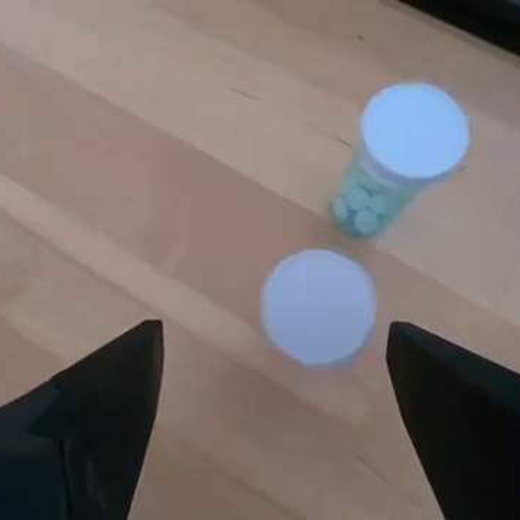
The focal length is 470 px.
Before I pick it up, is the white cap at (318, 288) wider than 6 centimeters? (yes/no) no
